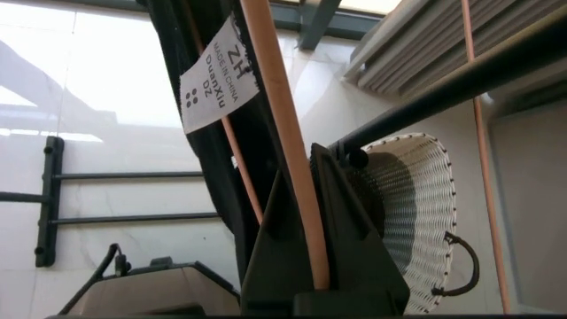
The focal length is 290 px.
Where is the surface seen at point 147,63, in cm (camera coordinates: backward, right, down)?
(-126.7, -60.3, -43.3)

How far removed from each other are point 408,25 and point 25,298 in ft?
5.991

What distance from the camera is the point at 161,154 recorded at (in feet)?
4.090

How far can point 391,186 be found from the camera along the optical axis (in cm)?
118.3

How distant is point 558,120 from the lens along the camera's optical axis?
136.4 centimetres

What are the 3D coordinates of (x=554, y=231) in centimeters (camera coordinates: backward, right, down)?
(-137.8, 133.7, 35.3)

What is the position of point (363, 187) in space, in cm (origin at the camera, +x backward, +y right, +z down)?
(-129.9, 37.2, 12.5)

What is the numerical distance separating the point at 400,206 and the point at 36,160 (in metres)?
1.493

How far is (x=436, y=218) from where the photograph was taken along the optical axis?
3.150 feet

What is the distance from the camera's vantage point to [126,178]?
1.217 m

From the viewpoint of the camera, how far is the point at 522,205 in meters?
1.506

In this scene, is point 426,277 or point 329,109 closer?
point 426,277

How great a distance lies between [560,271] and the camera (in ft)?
4.452

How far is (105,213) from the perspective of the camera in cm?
119.2

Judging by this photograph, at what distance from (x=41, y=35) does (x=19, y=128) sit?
0.405m

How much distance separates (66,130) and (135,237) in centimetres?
53.8

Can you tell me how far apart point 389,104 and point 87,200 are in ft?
4.864

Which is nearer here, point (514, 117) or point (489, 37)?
point (489, 37)

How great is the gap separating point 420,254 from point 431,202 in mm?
189

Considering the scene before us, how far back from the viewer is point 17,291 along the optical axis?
1.098m

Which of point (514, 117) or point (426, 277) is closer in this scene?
point (426, 277)
